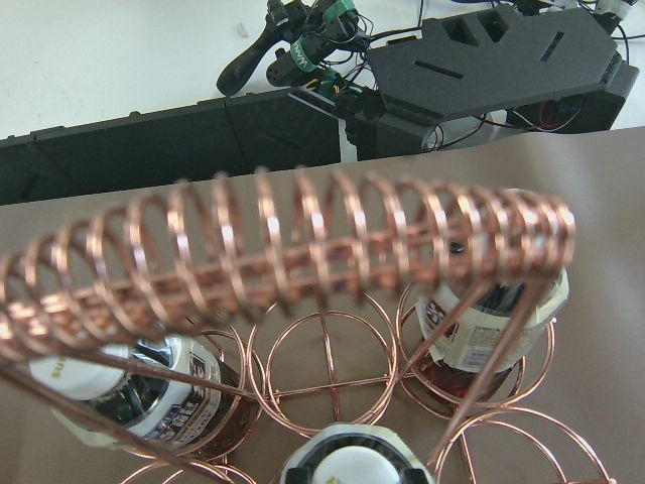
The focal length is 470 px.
**Question:** Could you estimate how far point [256, 284] is from the camera?
(A) 55.1 centimetres
(B) 29.0 centimetres
(C) 104.9 centimetres
(D) 15.2 centimetres
**Answer:** D

**Question:** Point [493, 371] vs point [387, 402], which is nearer the lens?
(A) point [493, 371]
(B) point [387, 402]
**Answer:** A

**Question:** Is point [324, 365] nearer the camera than point [103, 159] is?
(A) Yes
(B) No
**Answer:** A

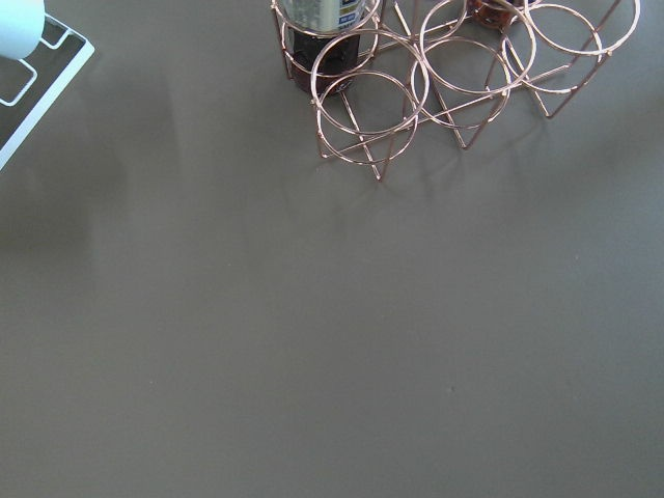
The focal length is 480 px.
**Question:** Could you estimate how far point [398, 150] is from the camera?
(A) 46.6 centimetres
(B) 23.8 centimetres
(C) 33.3 centimetres
**Answer:** A

